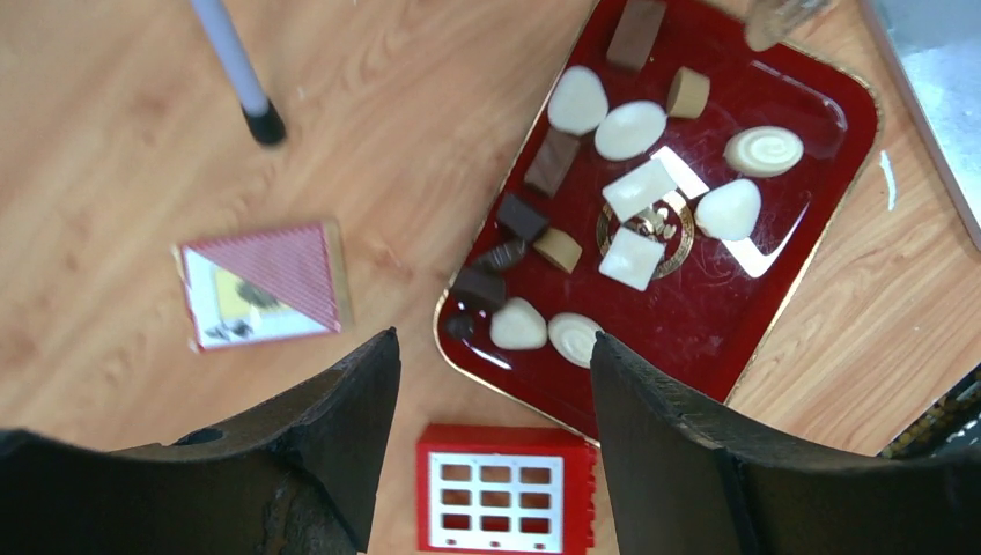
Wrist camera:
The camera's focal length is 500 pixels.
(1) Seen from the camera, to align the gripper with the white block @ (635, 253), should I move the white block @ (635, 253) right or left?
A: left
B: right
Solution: A
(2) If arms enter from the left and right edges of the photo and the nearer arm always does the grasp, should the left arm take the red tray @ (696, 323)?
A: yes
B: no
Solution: B
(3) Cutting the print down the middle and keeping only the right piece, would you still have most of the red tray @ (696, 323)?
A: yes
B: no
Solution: A
